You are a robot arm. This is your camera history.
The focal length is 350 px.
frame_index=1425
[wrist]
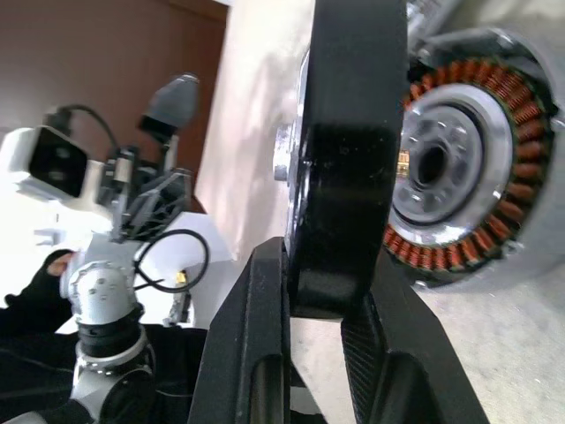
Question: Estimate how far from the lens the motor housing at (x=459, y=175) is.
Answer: 12.8cm

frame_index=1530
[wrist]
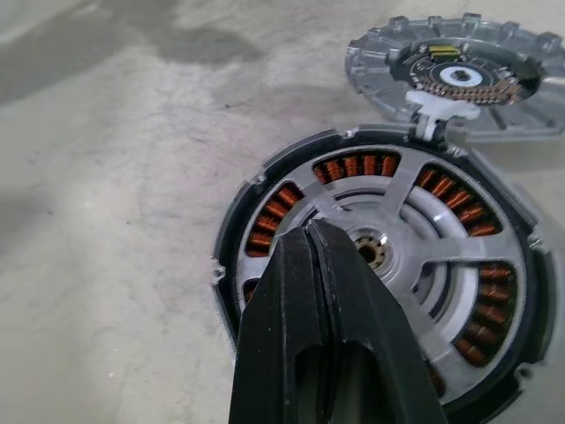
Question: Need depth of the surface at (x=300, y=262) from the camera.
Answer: 7.4cm

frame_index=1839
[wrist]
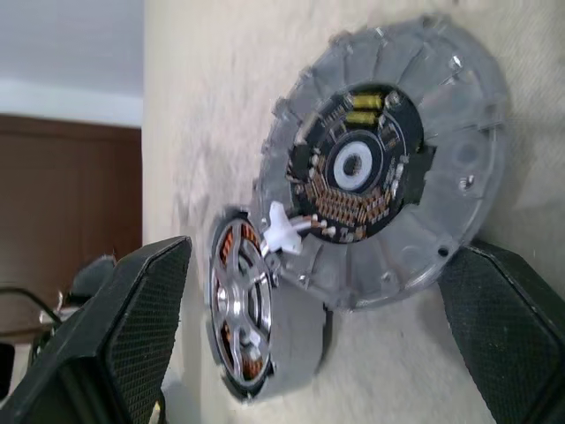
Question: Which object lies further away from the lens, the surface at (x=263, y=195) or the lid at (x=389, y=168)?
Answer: the surface at (x=263, y=195)

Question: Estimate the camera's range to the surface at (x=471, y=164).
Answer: 8.1cm

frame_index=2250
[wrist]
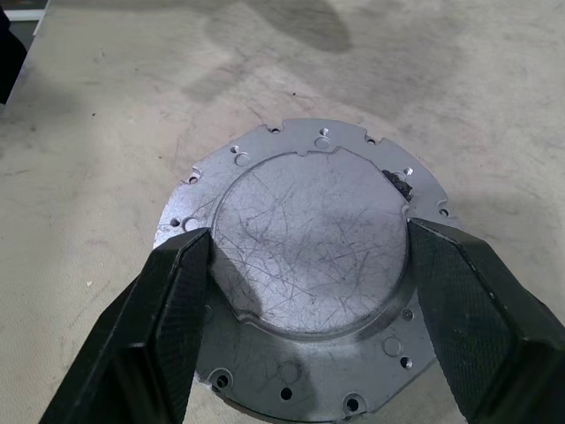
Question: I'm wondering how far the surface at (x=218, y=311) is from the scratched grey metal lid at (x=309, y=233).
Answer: 3.3cm

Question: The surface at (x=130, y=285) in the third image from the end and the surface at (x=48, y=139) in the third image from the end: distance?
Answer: 11.6cm

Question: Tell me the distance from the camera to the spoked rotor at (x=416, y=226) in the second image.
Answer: 11.5cm

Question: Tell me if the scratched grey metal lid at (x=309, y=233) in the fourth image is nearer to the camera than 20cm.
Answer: yes

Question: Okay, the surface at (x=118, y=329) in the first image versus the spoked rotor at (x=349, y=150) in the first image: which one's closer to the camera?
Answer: the spoked rotor at (x=349, y=150) in the first image

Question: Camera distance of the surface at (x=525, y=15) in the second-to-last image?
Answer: 8.7cm

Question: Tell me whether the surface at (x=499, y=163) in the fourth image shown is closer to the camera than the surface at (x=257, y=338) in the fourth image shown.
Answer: no

